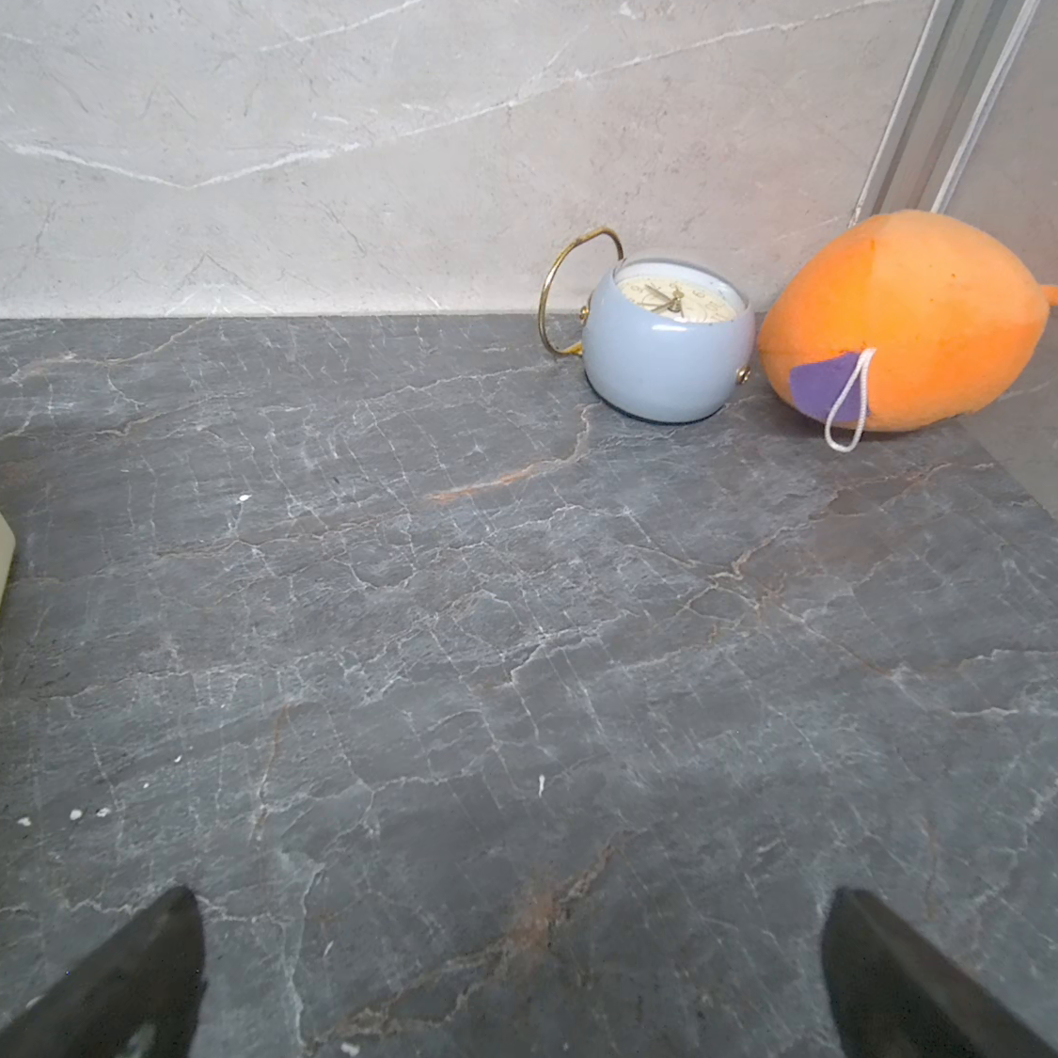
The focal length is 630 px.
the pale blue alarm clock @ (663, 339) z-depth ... 302 mm
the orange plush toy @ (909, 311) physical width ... 102 mm
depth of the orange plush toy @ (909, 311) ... 270 mm
